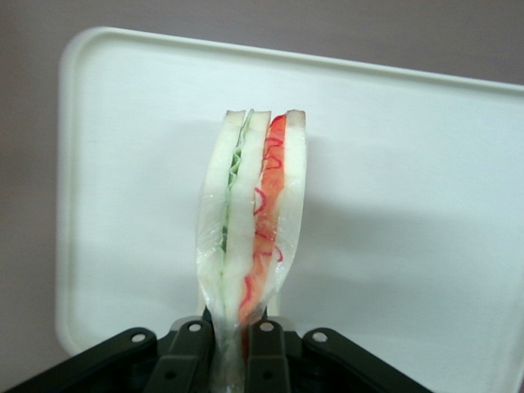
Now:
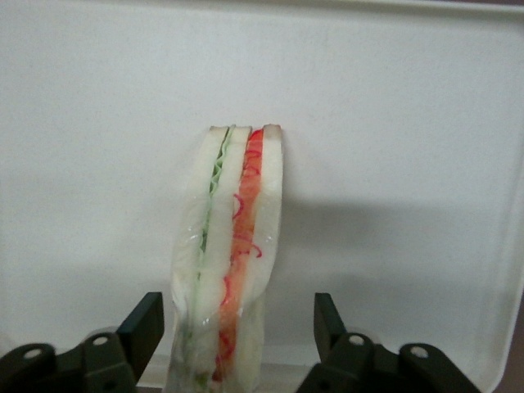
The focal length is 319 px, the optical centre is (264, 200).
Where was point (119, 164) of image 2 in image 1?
[202, 193]
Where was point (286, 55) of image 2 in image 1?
[355, 115]
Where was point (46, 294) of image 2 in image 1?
[126, 295]
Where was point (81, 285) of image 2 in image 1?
[157, 291]
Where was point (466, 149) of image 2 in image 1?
[500, 205]
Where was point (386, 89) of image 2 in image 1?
[436, 150]
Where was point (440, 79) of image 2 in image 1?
[483, 145]
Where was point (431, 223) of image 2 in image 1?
[463, 265]
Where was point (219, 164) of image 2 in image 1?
moved
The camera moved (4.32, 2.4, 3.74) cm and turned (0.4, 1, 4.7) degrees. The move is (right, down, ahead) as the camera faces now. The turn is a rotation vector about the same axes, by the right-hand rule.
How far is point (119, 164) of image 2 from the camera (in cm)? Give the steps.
Same point in image 1: (202, 193)
Lens distortion: small
With the camera's turn undone = (202, 193) rotated by (-0.4, -1, -4.7) degrees = (196, 201)
Disparity in x = 196 - 119 = 77 px
Pixels from centre = 196 - 264 = -68 px
Depth = (focal length × move right - pixels from centre × move ahead) / disparity = (319 × 4.32 - (-68) × 3.74) / 77 = (1378.08 - (-254.32)) / 77 = 1632.4 / 77 = 21.2 cm
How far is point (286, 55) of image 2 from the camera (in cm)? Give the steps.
Same point in image 1: (355, 115)
Lens distortion: small
With the camera's turn undone = (355, 115) rotated by (-0.4, -1, -4.7) degrees = (342, 111)
Disparity in x = 342 - 286 = 56 px
Pixels from centre = 342 - 264 = 78 px
Depth = (focal length × move right - pixels from centre × move ahead) / disparity = (319 × 4.32 - 78 × 3.74) / 56 = (1378.08 - 291.72) / 56 = 1086.36 / 56 = 19.4 cm
